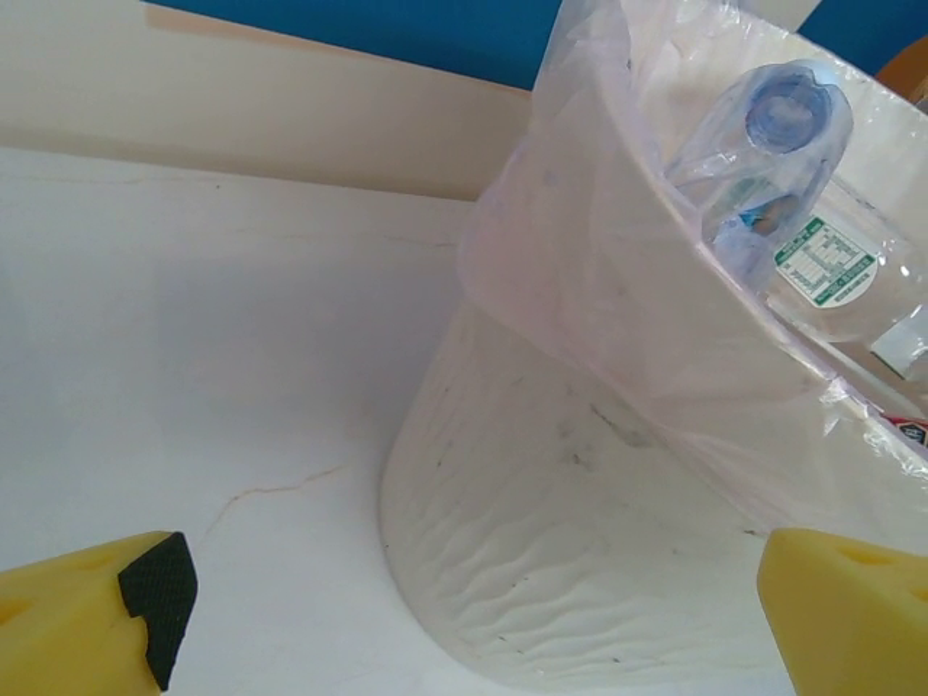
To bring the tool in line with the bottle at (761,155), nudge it right.
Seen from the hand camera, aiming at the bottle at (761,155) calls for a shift up.
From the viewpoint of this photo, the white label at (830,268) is ten inches away.
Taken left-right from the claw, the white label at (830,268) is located six inches right.
